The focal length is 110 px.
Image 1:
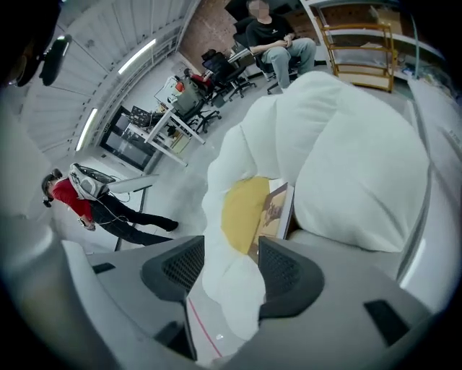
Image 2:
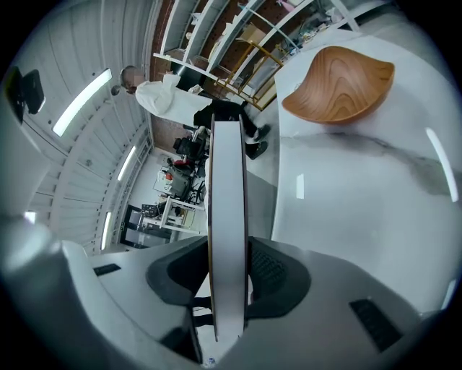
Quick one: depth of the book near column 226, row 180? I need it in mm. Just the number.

91

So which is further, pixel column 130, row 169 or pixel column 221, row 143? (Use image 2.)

pixel column 130, row 169

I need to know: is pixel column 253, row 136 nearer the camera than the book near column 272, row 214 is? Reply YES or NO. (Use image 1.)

NO

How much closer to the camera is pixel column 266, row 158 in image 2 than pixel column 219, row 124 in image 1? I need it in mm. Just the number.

745

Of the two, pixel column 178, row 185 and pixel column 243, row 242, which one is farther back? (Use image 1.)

pixel column 178, row 185

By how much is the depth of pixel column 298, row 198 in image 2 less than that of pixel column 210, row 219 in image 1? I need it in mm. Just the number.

413

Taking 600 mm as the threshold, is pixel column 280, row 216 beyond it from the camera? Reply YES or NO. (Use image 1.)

NO

